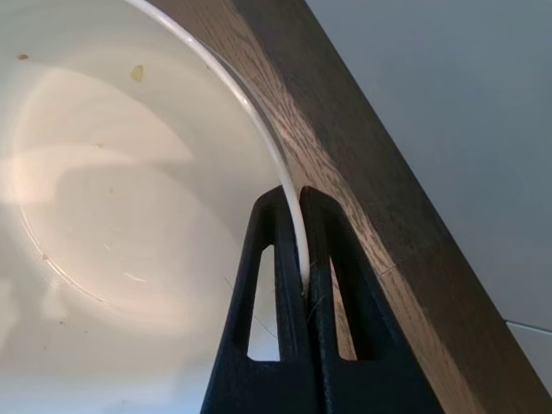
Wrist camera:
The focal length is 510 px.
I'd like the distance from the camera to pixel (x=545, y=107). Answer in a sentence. The camera is separated from pixel (x=545, y=107) by 31.8 centimetres.
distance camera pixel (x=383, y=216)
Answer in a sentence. The estimated depth of pixel (x=383, y=216) from the camera is 68.1 centimetres.
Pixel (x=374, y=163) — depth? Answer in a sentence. The camera depth at pixel (x=374, y=163) is 68.8 centimetres.
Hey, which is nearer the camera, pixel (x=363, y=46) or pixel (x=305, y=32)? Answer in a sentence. Comparing pixel (x=363, y=46) with pixel (x=305, y=32), the nearer to the camera is pixel (x=363, y=46).
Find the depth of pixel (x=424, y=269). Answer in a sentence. Along the camera's viewing axis, pixel (x=424, y=269) is 67.9 centimetres out.
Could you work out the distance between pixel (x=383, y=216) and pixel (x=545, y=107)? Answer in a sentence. The Euclidean distance from pixel (x=383, y=216) to pixel (x=545, y=107) measures 37.2 centimetres.
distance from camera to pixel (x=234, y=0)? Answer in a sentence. The camera depth at pixel (x=234, y=0) is 69.8 centimetres.
